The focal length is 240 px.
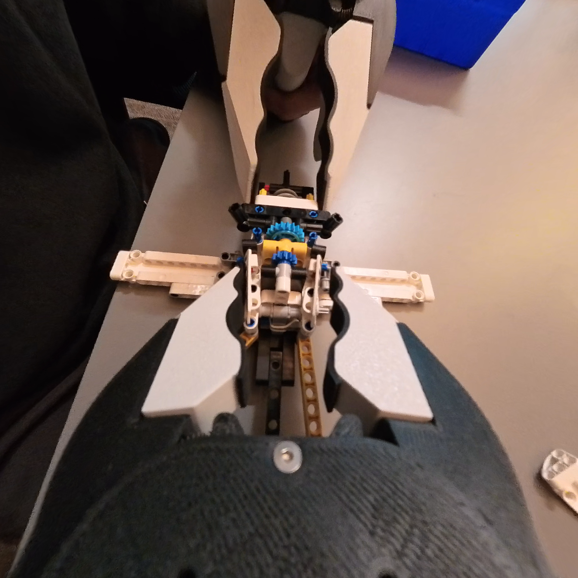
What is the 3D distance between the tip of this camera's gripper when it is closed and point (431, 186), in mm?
176

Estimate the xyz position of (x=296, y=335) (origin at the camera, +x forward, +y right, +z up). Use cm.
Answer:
(15.6, 0.5, -3.0)

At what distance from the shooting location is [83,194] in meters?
0.194

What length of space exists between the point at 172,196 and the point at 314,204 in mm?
125

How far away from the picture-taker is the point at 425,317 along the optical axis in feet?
0.620

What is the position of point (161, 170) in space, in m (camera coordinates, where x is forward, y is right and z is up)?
(0.208, -0.110, 0.102)

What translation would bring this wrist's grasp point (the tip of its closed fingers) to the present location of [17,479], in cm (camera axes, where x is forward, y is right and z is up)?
(4.9, -22.6, -17.3)

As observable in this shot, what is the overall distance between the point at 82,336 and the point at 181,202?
14.3 cm

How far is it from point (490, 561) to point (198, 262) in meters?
0.179

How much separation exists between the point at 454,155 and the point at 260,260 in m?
0.239

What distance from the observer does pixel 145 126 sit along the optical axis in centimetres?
32.7

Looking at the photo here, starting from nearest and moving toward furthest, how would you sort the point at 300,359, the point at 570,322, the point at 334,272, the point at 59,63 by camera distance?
1. the point at 334,272
2. the point at 300,359
3. the point at 59,63
4. the point at 570,322

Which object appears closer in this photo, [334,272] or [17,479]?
[334,272]

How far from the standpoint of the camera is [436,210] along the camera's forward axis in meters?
0.221

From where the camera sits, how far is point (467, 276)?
203 mm

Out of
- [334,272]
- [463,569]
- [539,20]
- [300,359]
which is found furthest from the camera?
[539,20]

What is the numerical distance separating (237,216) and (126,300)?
0.341ft

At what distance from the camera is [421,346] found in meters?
0.081

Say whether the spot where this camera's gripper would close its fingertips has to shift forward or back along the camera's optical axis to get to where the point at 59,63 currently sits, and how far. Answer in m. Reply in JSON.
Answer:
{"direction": "forward", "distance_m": 0.020}

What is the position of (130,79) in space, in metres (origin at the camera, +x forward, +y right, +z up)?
(0.268, -0.175, 0.231)

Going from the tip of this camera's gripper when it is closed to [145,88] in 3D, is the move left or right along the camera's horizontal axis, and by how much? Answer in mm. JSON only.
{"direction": "left", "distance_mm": 165}

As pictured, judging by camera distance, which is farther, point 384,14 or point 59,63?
point 59,63

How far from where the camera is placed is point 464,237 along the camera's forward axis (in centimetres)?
21.5

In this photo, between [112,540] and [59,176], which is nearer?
[112,540]

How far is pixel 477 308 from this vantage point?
19.5cm

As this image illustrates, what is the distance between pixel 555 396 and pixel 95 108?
42.6cm

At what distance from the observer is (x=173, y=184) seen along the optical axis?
0.206m
